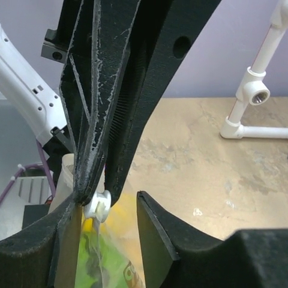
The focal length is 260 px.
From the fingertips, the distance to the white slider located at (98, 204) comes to 3 centimeters.
